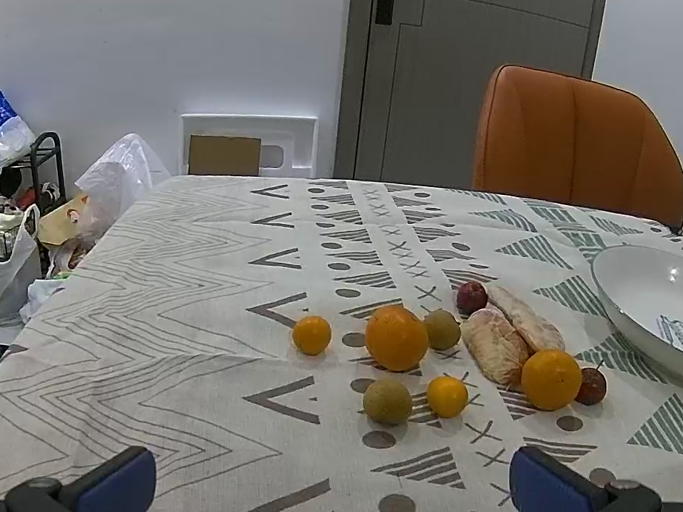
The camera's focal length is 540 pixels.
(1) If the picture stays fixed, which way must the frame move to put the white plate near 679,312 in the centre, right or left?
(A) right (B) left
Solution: A
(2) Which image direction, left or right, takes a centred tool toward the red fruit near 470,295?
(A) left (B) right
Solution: B
